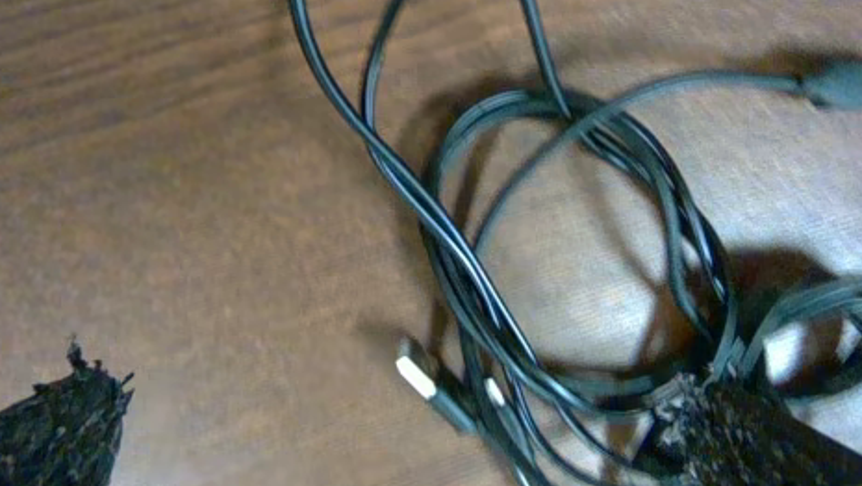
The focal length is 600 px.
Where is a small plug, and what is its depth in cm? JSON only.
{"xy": [855, 84], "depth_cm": 17.9}
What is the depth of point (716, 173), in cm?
18.4
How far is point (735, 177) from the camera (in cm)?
18.5
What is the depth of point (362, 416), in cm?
18.0
